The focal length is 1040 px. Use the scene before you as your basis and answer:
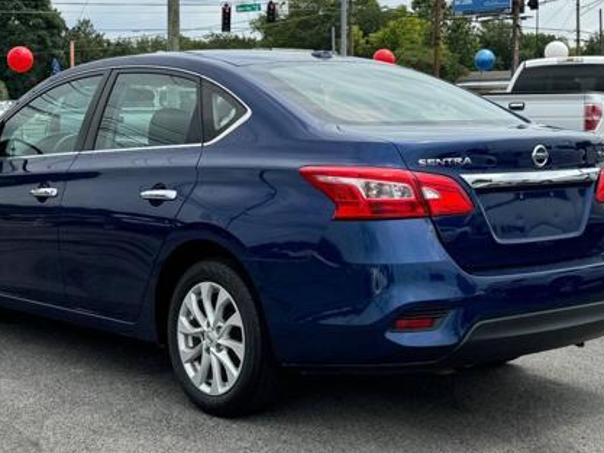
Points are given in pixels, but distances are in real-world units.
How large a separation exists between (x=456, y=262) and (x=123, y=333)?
71.5 inches

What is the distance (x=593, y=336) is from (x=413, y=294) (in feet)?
3.14

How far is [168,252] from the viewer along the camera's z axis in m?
4.67

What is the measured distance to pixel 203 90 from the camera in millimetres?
4862

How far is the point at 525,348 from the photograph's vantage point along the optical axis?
4160mm

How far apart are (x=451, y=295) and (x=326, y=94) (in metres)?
1.28

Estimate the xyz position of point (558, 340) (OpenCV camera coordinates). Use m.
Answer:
(1.03, 0.46, 4.26)

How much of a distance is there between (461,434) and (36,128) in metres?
2.93

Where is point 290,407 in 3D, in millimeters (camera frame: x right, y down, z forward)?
(-53, 819, 4766)

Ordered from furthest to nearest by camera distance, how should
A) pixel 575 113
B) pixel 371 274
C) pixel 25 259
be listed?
pixel 575 113
pixel 25 259
pixel 371 274

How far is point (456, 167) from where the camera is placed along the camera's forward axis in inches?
160

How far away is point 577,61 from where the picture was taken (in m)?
15.3

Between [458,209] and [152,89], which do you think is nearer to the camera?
[458,209]

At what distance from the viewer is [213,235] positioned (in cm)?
444

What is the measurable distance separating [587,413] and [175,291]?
6.33 feet

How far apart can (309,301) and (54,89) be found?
7.94ft

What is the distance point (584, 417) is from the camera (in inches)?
185

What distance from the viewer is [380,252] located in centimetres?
394

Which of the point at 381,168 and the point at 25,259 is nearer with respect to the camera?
the point at 381,168

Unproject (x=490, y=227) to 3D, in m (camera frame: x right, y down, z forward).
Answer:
(0.74, 0.00, 4.11)

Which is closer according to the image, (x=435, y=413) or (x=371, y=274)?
(x=371, y=274)

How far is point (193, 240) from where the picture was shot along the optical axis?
180 inches

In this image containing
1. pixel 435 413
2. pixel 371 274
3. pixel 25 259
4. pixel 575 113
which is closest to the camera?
pixel 371 274
